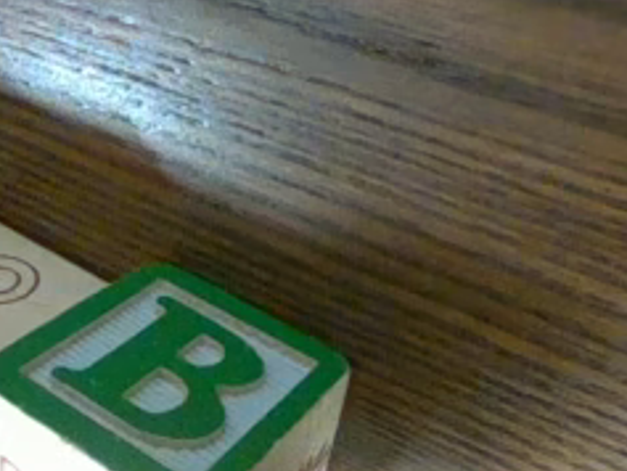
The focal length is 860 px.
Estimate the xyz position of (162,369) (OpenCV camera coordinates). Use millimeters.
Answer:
(-16, 14, 90)

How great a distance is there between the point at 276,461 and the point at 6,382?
2.8cm

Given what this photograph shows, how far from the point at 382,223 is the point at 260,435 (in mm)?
24

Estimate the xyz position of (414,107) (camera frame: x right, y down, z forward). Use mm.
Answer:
(9, -12, 81)

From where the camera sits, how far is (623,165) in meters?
0.073

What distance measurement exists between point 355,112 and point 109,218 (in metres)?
0.040

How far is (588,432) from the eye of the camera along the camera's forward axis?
84mm

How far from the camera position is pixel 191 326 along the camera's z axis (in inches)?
3.79

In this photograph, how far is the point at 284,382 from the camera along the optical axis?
0.091 metres

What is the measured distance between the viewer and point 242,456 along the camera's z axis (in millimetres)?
81

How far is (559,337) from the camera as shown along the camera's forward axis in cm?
8.2

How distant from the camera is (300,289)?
9.6cm

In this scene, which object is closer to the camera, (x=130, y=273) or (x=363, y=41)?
(x=363, y=41)

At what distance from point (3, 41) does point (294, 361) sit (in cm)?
5.4

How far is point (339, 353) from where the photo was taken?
3.82 inches

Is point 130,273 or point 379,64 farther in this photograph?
point 130,273

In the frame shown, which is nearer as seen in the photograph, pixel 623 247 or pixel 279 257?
pixel 623 247

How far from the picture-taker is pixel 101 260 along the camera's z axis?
11.3cm

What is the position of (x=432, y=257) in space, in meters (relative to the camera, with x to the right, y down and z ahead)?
(0.012, 0.002, 0.086)

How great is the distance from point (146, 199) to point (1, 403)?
31mm
